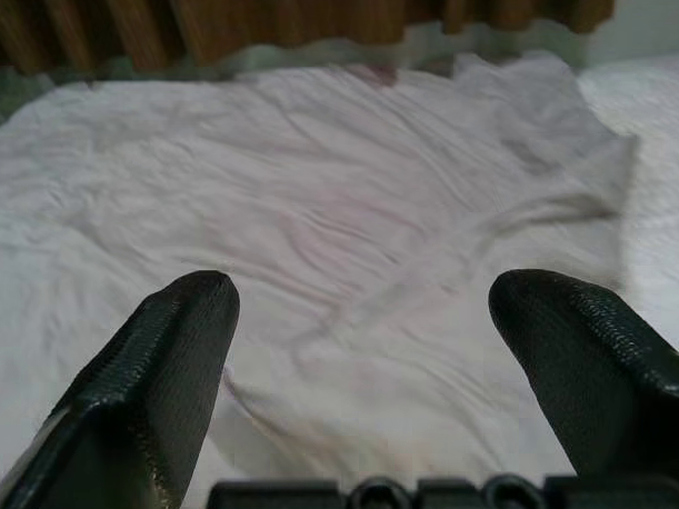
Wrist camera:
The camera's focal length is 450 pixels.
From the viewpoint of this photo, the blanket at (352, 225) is 0.608 metres away.
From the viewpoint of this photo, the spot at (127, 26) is 0.924 metres away.
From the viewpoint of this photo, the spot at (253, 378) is 0.363 metres away.
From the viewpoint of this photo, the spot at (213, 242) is 0.593 metres away.
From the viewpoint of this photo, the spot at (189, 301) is 0.081 metres away.
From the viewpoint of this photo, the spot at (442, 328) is 0.395 metres away.
